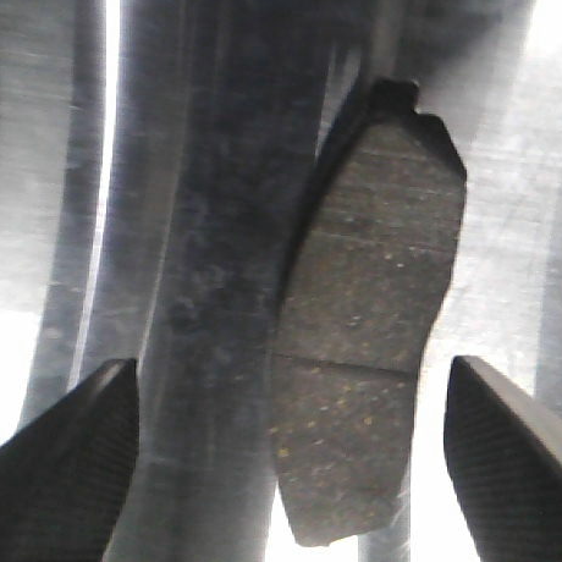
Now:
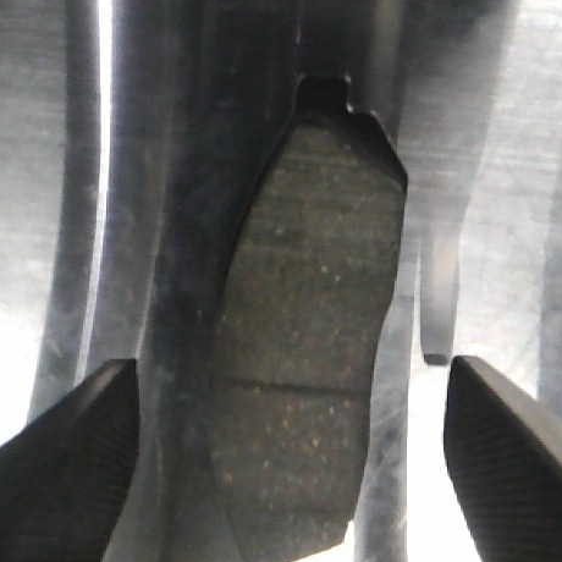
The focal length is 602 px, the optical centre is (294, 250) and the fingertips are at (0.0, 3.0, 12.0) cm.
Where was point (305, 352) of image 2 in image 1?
[364, 334]
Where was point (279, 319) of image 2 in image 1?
[342, 302]
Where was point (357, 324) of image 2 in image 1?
[416, 309]
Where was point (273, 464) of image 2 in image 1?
[326, 442]
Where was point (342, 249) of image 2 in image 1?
[407, 238]
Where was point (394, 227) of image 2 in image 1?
[456, 219]
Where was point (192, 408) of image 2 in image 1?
[246, 389]
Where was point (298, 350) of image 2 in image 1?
[358, 332]
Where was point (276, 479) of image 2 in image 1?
[328, 457]
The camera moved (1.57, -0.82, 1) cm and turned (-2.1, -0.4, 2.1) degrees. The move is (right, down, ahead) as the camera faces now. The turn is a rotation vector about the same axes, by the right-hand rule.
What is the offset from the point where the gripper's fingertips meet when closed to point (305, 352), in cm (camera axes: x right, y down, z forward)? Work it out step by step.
Match in image 1: (364, 334)
Lens distortion: small
With the camera's turn undone = (364, 334) rotated by (2.1, 0.4, -2.1) degrees = (371, 309)
Shift in x = 371 - 305 = 66 px
Pixels from centre = 371 - 294 = 77 px
Depth = (focal length * move right - pixels from centre * move ahead) / shift = (602 * 1.57 - 77 * 1) / 66 = (945.14 - 77) / 66 = 868.14 / 66 = 13.2 cm
Right of the camera = (x - centre x) * depth / focal length = (305 - 294) * 13.2 / 602 = 0.2 cm
Down from the camera = (y - centre y) * depth / focal length = (352 - 250) * 13.2 / 602 = 2.2 cm
From the fingertips = (right, down, depth) - fingertips = (0.2, 2.2, 13.2) - (0.0, 3.0, 12.0) = (0.2, -0.8, 1.2) cm
Between the fingers? maybe
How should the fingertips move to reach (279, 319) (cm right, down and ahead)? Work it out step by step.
Match in image 1: (342, 302)
Lens distortion: small
With the camera's turn undone = (342, 302) rotated by (2.1, 0.4, -2.1) degrees = (348, 278)
Shift in x = 348 - 279 = 69 px
Pixels from centre = 348 - 294 = 54 px
Depth = (focal length * move right - pixels from centre * move ahead) / shift = (602 * 1.57 - 54 * 1) / 69 = (945.14 - 54) / 69 = 891.14 / 69 = 12.9 cm
Right of the camera = (x - centre x) * depth / focal length = (279 - 294) * 12.9 / 602 = -0.3 cm
Down from the camera = (y - centre y) * depth / focal length = (319 - 250) * 12.9 / 602 = 1.5 cm
From the fingertips = (right, down, depth) - fingertips = (-0.3, 1.5, 12.9) - (0.0, 3.0, 12.0) = (-0.3, -1.5, 0.9) cm
Between the fingers? maybe
